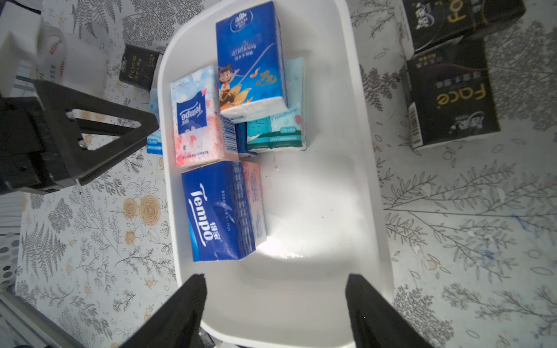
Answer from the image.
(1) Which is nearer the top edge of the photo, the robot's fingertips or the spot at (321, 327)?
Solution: the robot's fingertips
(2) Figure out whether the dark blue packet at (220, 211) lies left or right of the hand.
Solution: left
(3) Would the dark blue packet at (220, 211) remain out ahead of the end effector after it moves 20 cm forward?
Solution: no
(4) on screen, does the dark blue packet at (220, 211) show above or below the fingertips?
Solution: above
